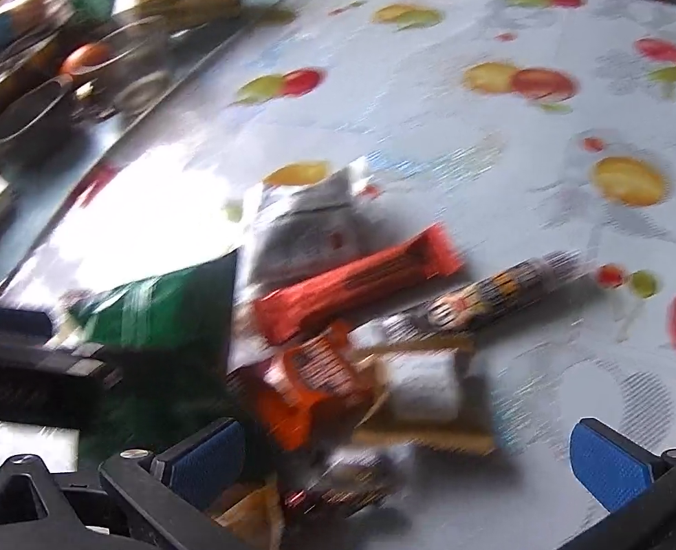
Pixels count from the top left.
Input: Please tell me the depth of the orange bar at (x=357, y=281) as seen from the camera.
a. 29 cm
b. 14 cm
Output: a.
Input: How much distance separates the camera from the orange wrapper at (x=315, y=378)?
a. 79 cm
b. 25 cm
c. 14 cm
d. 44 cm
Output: b.
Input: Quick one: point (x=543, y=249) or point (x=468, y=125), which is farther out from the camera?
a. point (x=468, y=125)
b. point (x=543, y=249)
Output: a.
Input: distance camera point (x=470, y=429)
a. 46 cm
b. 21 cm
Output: b.
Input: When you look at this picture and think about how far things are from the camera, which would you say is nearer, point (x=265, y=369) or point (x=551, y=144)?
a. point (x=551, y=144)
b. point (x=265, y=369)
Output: b.
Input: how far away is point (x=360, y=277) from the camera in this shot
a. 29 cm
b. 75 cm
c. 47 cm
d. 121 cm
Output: a.
